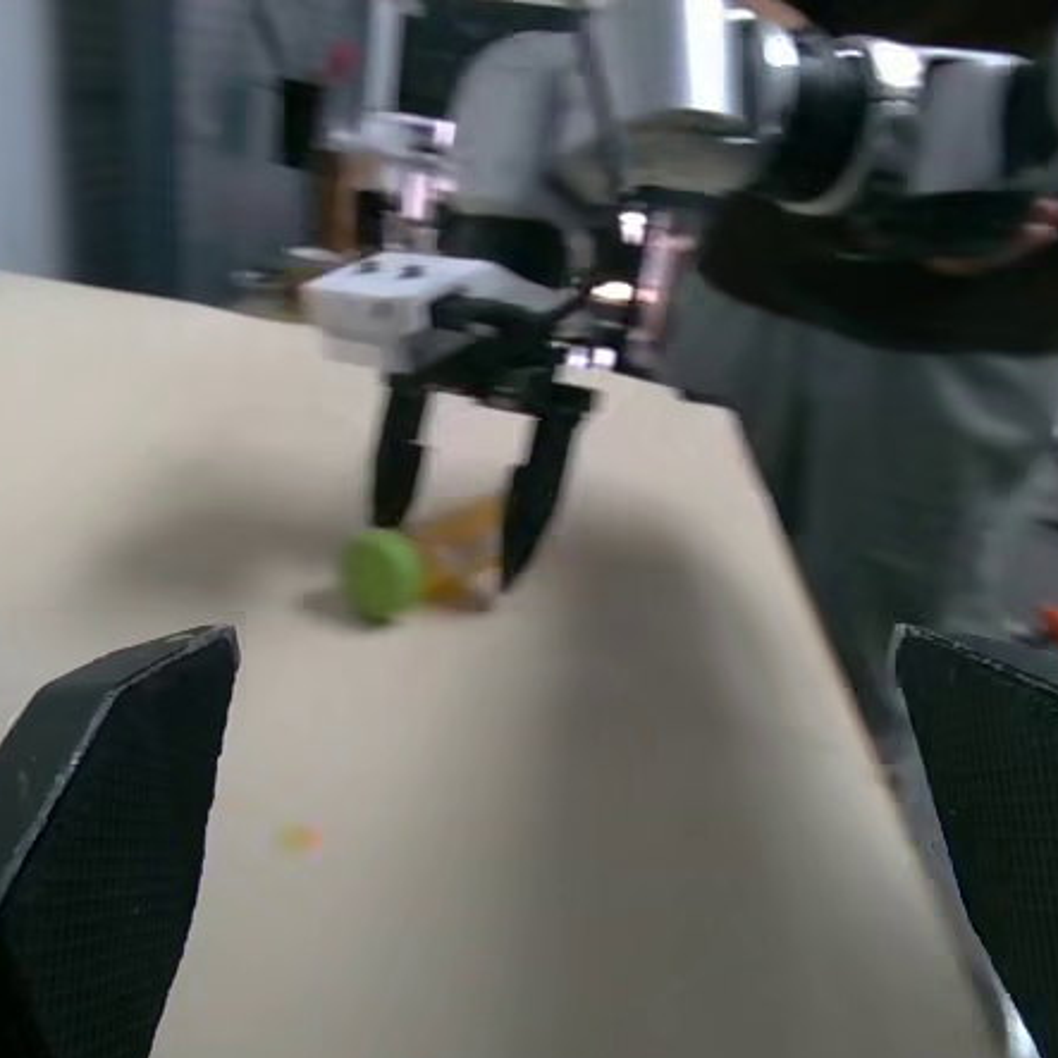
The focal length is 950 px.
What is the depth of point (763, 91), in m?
0.34
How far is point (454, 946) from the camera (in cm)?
22.0
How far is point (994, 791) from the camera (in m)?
0.08
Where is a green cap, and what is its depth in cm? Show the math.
Location: (383, 562)
Edge pixels: (383, 531), (383, 619)
Size in pixels = 619 - 531 = 88 px
Actual size ≈ 3.2 cm
Distance = focal length × actual size / size in pixels = 950 × 3.2 / 88 = 34.5 cm
